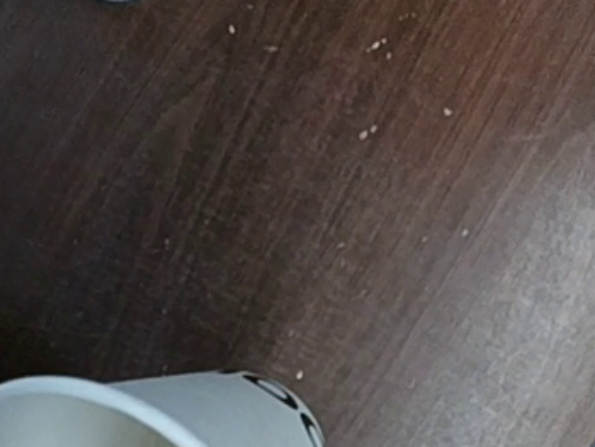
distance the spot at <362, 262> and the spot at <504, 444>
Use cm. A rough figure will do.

12

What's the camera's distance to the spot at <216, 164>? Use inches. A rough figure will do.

11

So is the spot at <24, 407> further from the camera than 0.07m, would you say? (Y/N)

Y.

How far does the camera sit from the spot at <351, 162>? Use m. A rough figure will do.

0.28

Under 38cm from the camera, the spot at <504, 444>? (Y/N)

Y.

